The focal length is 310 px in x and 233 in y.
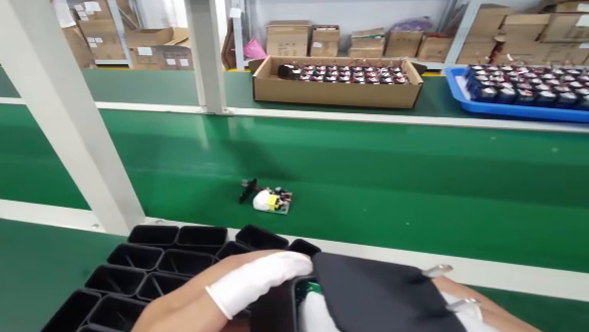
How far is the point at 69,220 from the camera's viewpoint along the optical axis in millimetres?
425

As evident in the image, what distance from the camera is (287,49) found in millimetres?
2943

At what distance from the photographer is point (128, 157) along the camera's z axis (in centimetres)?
59.4

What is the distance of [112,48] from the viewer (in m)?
2.874

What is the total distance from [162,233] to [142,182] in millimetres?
210

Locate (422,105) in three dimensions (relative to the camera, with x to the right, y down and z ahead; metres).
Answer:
(0.309, -0.204, 0.823)

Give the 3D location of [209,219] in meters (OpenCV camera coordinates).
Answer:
(-0.125, 0.101, 0.461)

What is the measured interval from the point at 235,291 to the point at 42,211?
456mm

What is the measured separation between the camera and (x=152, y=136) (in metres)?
0.662

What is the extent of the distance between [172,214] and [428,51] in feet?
10.862

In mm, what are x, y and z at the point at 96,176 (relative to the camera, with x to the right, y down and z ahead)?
(-214, 16, 314)

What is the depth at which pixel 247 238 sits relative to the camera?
373 millimetres

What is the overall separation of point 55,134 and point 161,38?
330.2 centimetres

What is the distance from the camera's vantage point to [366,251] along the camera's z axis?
1.221 feet

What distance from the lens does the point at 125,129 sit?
684mm

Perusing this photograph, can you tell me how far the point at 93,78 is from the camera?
6.435 feet
